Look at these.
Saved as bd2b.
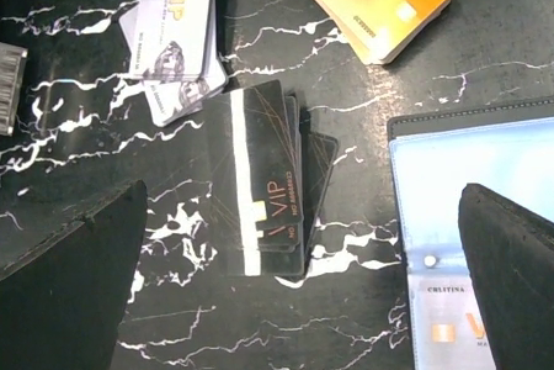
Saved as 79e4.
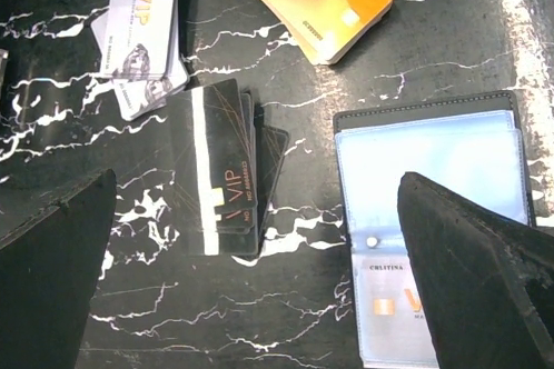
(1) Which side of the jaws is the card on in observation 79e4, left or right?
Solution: Left
